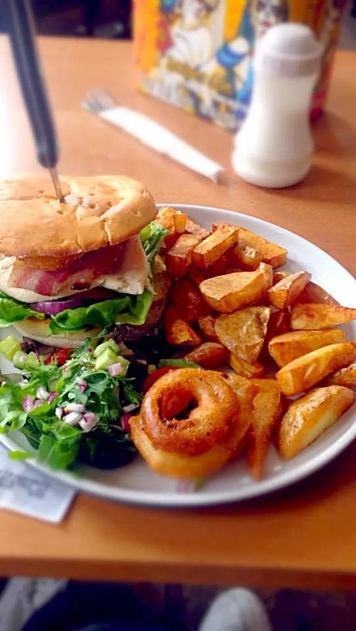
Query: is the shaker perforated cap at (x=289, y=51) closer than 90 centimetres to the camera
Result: yes
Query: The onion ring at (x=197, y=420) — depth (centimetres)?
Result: The depth is 49.4 centimetres.
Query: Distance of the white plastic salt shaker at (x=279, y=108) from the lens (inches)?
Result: It's about 28.7 inches away.
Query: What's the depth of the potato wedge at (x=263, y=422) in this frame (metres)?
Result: Somewhere near 0.514 metres.
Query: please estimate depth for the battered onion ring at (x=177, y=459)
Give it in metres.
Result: Looks like 0.488 metres.
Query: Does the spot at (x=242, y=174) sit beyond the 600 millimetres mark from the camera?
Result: yes
